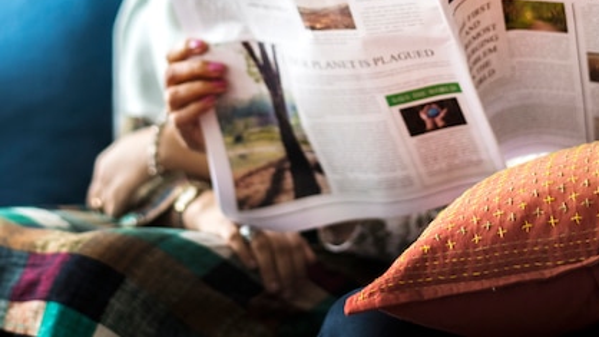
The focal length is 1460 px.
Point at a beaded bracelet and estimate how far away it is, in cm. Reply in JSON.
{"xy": [155, 154], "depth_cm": 160.8}
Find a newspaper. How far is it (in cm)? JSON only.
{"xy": [416, 2], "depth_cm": 133.0}
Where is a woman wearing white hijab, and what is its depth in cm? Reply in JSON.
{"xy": [156, 23], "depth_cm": 184.6}
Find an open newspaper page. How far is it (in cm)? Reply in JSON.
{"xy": [311, 23], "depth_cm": 138.0}
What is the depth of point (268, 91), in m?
1.440
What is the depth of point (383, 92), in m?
1.390
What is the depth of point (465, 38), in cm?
135.3
